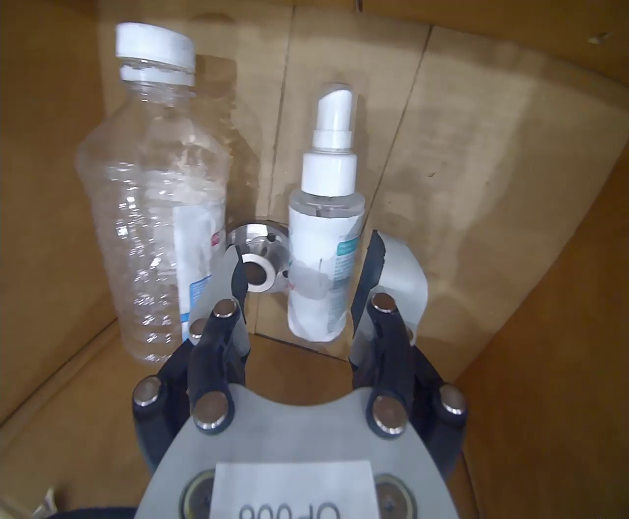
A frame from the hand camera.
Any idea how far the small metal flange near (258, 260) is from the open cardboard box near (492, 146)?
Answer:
5.3in
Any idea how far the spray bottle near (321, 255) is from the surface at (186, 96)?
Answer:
3.9in
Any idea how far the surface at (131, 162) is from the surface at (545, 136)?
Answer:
7.3in
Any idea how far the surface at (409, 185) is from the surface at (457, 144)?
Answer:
1.1in
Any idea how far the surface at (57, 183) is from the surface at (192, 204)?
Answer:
3.5in
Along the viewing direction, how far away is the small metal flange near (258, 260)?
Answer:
5.6in
